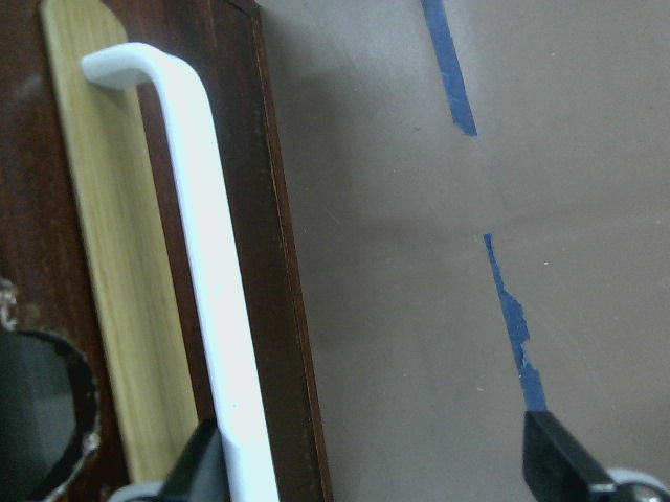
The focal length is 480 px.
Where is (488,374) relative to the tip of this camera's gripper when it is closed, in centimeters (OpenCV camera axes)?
(6.9, 0.9, 10.4)

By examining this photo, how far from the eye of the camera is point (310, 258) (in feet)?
0.97

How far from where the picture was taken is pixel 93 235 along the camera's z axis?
13.5cm

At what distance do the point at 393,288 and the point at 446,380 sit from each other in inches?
2.34

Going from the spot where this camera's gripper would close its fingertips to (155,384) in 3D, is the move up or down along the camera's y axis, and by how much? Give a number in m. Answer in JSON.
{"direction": "up", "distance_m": 0.020}

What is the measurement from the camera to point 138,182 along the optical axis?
0.15 meters

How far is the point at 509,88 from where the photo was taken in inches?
9.67

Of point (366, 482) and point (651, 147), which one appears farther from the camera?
point (366, 482)

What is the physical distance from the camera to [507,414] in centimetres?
26.3

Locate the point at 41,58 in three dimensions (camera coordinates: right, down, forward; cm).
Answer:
(-8.3, -5.3, 13.3)

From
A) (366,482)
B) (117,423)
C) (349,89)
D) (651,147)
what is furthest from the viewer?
(366,482)

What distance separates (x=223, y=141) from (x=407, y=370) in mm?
162

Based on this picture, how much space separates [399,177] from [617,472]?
185 mm

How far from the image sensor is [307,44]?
0.28 metres

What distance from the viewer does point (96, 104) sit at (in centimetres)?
14.2

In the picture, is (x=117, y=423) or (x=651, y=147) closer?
(x=117, y=423)

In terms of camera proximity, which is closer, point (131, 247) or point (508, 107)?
point (131, 247)

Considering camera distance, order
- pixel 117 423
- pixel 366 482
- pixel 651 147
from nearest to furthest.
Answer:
pixel 117 423
pixel 651 147
pixel 366 482

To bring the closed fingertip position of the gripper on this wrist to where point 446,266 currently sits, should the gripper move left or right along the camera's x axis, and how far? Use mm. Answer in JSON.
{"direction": "right", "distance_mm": 47}

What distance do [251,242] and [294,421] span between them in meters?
0.10

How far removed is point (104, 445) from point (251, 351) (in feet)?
0.15

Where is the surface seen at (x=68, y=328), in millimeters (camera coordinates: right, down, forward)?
(-72, 22, 128)

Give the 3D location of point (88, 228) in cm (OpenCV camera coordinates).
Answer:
(-7.0, -0.5, 13.4)

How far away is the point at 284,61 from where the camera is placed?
0.943 ft

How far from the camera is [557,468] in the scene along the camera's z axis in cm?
12.2

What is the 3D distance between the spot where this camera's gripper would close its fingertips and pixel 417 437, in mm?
136

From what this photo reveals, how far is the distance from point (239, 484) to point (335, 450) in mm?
186
